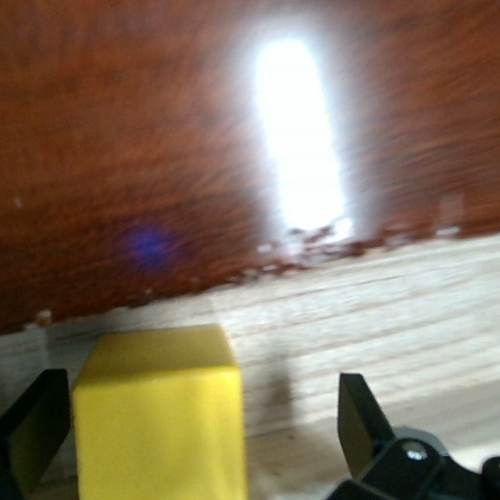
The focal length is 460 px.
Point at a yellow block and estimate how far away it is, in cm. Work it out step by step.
Position in the image: (157, 404)
Edge pixels: (75, 420), (242, 412)
Size in the image = sqrt((242 - 75)**2 + (420 - 412)**2) = 167 px
Physical size ~ 4.8 cm
Depth = focal length * physical size / size in the image = 460 * 4.8 / 167 = 13.2 cm
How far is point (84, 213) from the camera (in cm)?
9.4
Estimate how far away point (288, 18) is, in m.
0.098
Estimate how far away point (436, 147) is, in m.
0.103
